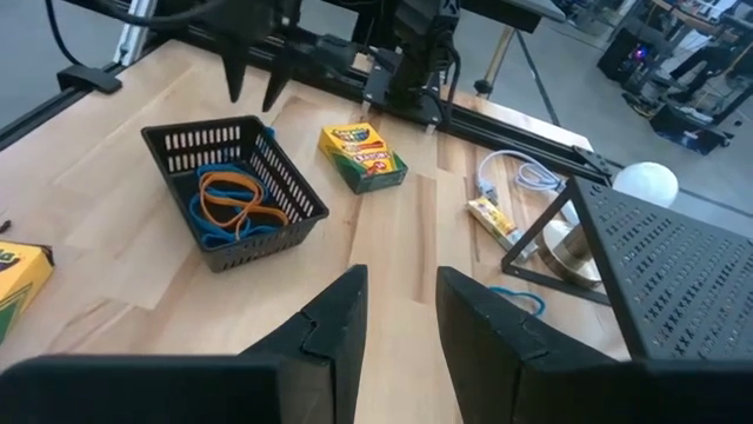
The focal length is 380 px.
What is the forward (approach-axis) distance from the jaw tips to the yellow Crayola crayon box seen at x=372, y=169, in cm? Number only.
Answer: 34.3
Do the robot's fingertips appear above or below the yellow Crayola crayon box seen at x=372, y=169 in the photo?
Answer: below
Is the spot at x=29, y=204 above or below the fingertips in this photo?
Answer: above
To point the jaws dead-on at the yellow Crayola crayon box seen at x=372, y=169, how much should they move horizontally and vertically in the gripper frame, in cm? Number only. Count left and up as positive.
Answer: [1.3, -5.3]
